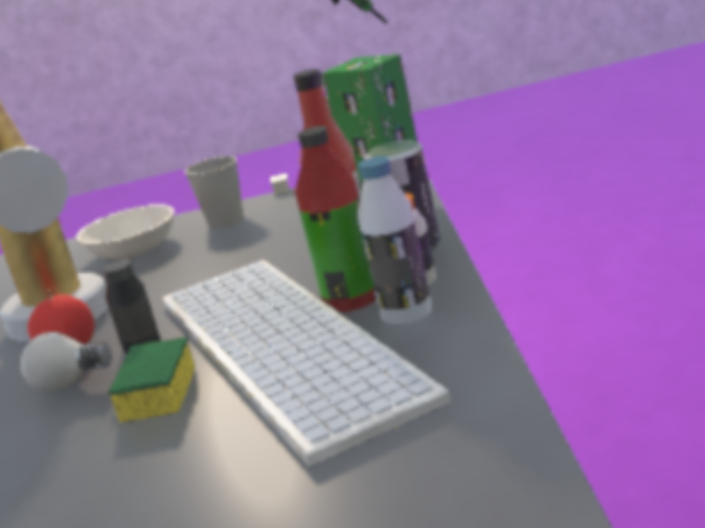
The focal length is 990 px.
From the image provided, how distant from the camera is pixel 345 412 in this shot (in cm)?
80.3

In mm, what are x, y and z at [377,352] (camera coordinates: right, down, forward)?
(22, 79, 888)

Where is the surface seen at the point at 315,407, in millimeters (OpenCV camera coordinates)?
(-31, 119, 820)

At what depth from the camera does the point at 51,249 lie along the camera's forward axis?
3.691 feet

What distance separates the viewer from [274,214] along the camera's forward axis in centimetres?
138.4

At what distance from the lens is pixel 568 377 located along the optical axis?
2002 mm

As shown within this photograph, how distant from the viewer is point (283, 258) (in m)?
1.21

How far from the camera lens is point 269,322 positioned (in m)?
1.00

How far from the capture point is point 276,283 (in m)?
1.09

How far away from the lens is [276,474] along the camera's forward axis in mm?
772

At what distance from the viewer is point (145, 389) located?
0.89 meters

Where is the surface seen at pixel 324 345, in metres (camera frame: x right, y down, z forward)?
(-0.026, 0.076, 0.924)
